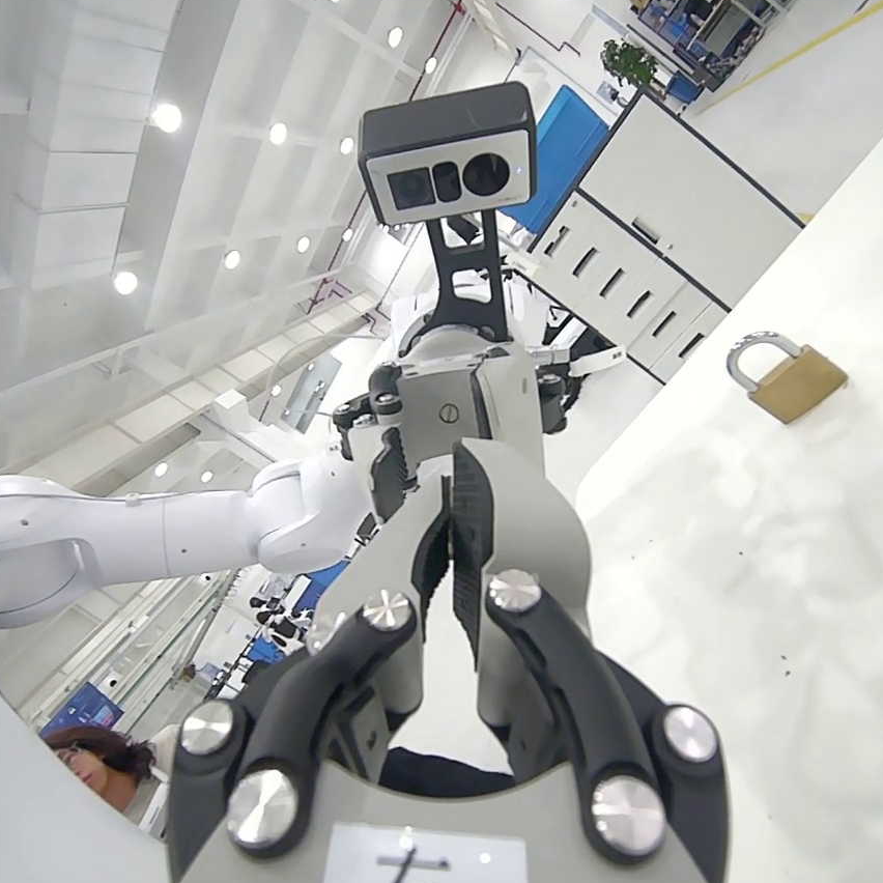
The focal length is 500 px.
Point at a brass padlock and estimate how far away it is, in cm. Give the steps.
Position in the image: (803, 378)
Edge pixels: (760, 405), (803, 345)
Apparent span = sqrt((803 - 760)^2 + (405 - 345)^2) = 74 px
Real span ≈ 4.1 cm
Distance = focal length * real span / apparent span = 500 * 4.1 / 74 = 27.7 cm
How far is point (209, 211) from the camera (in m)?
4.551
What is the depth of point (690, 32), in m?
4.773
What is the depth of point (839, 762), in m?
0.171
